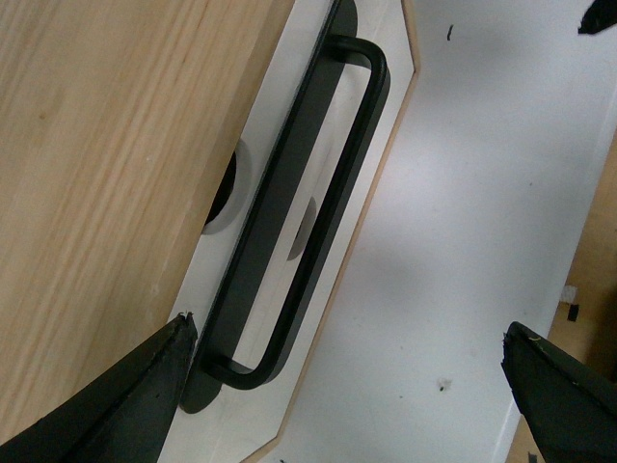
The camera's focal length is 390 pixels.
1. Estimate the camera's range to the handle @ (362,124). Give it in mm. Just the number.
179
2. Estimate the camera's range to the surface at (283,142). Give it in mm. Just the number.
168
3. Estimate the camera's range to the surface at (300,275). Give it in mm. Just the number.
176
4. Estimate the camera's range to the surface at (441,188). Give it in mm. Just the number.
324
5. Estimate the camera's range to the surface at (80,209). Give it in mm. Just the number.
158
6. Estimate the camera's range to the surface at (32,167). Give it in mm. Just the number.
173
